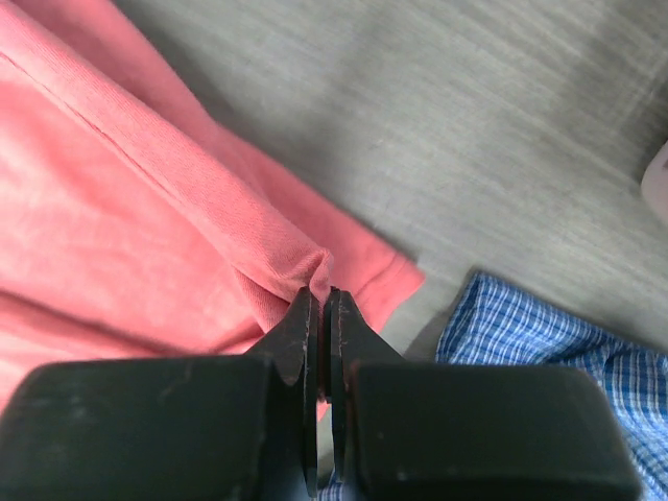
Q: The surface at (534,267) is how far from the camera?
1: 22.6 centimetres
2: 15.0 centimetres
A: 1
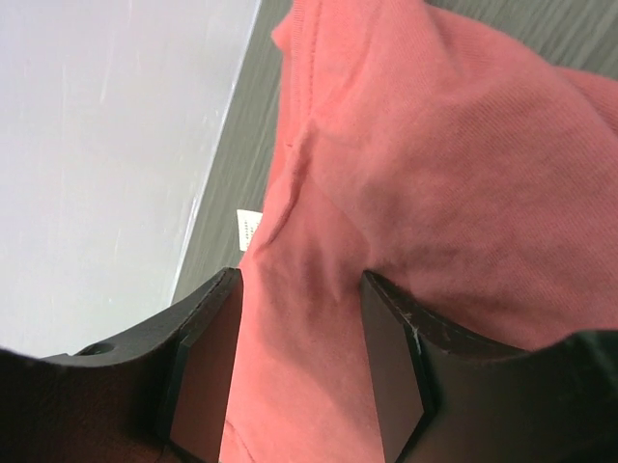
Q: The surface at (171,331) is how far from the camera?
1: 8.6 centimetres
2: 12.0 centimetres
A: 1
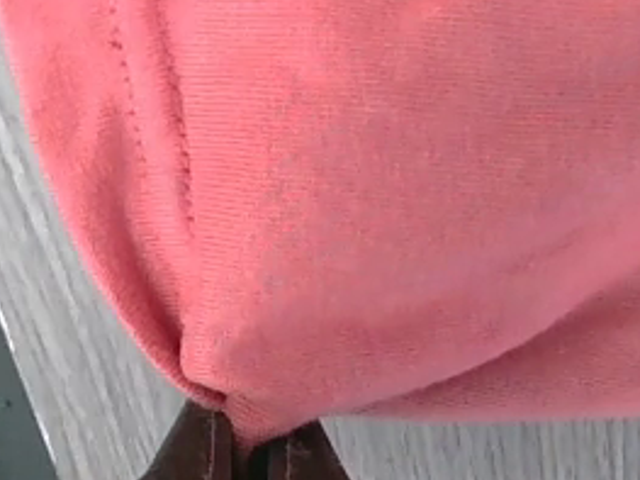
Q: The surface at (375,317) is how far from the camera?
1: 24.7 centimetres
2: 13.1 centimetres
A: 2
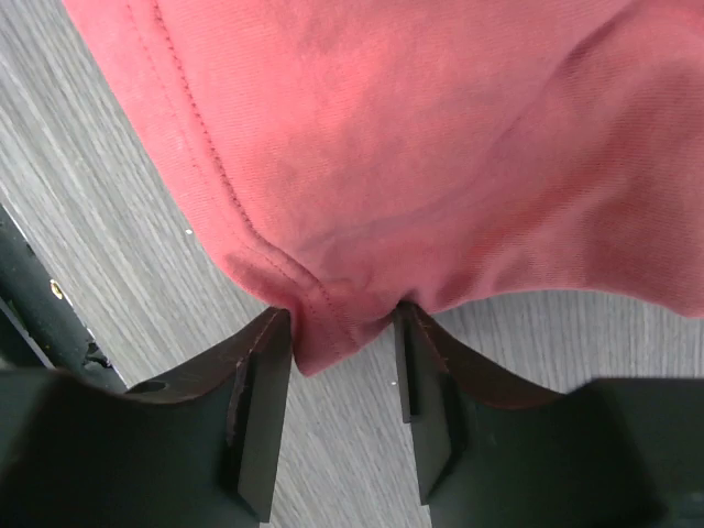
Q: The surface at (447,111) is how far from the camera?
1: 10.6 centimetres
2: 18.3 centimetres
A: 1
